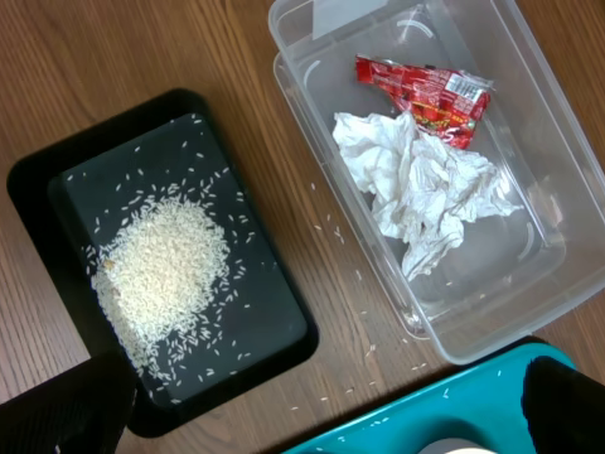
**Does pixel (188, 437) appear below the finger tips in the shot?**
Yep.

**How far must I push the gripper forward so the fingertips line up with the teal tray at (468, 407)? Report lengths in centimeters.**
Estimated 22 centimeters.

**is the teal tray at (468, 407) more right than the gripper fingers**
yep

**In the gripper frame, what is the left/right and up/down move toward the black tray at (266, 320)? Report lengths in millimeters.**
Move 63 millimeters left and 187 millimeters down.

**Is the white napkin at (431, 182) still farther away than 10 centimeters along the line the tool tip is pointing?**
yep

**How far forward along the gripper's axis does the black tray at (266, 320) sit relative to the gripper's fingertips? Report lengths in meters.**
0.25 meters in the pointing direction.

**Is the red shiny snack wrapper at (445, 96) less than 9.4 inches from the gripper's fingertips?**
nope

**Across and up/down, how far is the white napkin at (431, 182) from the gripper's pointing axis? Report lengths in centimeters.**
Go 9 centimeters right and 6 centimeters down.

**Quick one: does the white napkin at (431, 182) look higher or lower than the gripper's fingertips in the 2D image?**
The white napkin at (431, 182) is higher in the 2D image.

